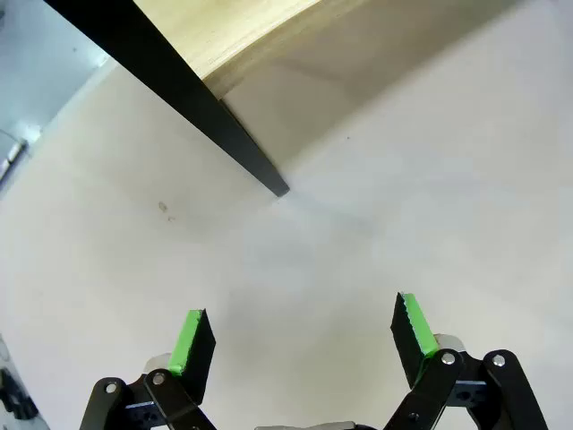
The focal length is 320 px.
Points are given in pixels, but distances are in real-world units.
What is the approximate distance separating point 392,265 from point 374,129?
0.327ft

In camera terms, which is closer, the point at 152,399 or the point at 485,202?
the point at 152,399

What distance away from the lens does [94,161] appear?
9.61 inches

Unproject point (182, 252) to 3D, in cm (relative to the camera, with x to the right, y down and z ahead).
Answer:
(-8.2, 1.5, 23.0)

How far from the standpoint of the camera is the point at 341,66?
9.10 inches

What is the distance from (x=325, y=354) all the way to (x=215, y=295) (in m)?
0.09

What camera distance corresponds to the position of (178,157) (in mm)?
236

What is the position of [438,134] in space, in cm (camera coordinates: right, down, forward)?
(11.0, -7.3, 22.1)

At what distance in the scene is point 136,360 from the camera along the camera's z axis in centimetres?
22.7

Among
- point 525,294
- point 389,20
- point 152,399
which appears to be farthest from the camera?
point 389,20

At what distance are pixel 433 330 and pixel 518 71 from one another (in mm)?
241

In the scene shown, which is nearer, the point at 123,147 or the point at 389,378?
the point at 389,378

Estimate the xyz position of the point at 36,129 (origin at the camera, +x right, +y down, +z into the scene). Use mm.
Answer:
(-277, -110, 259)

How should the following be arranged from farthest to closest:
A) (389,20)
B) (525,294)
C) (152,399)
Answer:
(389,20) → (525,294) → (152,399)

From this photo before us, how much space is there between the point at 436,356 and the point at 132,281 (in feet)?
0.73

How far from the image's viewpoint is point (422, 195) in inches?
8.60

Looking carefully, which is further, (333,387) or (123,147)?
(123,147)

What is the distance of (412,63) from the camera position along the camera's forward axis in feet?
0.74

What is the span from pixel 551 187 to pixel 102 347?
0.40m

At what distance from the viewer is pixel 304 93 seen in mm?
231

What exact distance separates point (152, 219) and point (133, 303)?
6.8 centimetres

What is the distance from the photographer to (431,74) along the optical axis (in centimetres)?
22.5

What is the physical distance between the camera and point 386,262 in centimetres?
21.7
